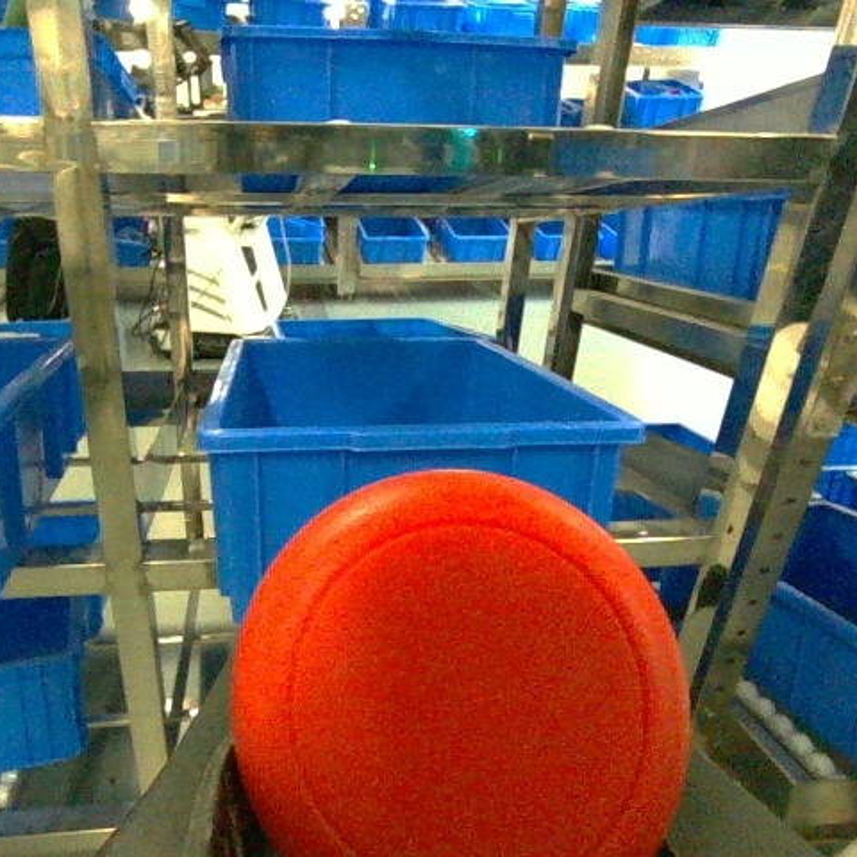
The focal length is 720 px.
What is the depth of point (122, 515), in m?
0.69
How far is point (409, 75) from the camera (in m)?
0.96
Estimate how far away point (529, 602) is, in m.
0.06
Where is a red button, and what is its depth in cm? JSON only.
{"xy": [465, 668], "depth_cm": 6.3}
